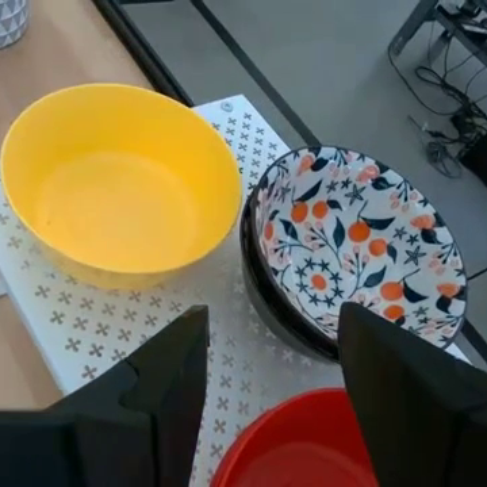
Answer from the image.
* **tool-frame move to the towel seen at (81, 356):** not visible
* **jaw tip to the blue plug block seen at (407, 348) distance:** not in this picture
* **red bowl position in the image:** (296, 443)
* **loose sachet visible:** NO
